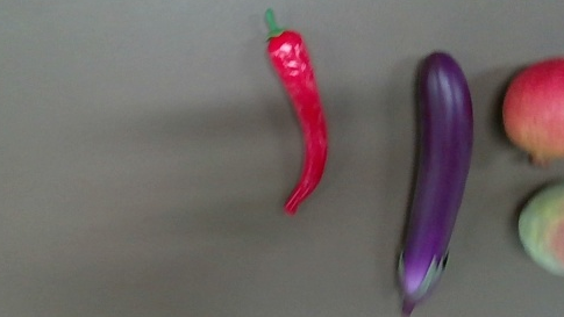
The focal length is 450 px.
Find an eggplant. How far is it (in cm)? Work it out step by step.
Position in the image: (436, 172)
Edge pixels: (426, 295), (450, 55)
Apparent size = √((450 - 426)² + (295 - 55)²) = 241 px
Physical size ≈ 21.6 cm
Distance from the camera = focal length · physical size / apparent size = 450 · 21.6 / 241 = 40.3 cm
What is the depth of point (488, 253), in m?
0.436
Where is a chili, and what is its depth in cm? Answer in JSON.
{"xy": [302, 117], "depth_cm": 37.6}
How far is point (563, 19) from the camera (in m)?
0.362
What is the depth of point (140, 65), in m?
0.378
